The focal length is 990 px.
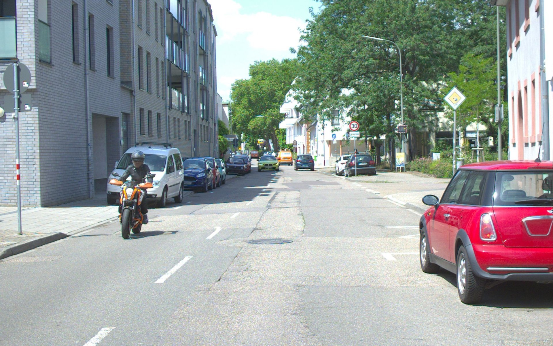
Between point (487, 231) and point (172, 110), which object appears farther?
point (172, 110)

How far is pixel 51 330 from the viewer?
9.02 meters

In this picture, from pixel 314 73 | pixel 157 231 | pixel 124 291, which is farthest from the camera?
pixel 314 73

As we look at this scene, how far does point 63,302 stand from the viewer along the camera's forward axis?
10753 millimetres

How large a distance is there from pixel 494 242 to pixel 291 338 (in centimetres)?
250

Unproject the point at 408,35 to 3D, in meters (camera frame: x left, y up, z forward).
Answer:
(-8.91, 8.91, 65.82)

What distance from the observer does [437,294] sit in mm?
10818

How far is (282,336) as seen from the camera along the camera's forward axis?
8.21 m

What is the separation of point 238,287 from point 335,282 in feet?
3.90

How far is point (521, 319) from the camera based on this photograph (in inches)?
366

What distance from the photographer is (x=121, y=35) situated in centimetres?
3946

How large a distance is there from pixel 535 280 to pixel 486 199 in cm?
94

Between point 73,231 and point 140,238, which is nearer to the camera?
point 140,238

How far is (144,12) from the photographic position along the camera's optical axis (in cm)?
4518

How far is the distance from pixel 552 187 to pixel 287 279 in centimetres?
349

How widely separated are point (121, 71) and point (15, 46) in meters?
12.2

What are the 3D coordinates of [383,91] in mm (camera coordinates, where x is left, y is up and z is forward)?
(-7134, 5033, 64542)

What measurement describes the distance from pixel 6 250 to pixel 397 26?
168 ft

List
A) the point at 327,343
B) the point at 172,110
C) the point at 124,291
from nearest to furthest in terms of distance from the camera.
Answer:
the point at 327,343 < the point at 124,291 < the point at 172,110

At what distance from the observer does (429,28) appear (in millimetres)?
71598

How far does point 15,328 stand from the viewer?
30.1 ft

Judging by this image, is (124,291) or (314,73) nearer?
(124,291)

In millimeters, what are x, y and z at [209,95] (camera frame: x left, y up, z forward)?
(4913, 5472, 73949)
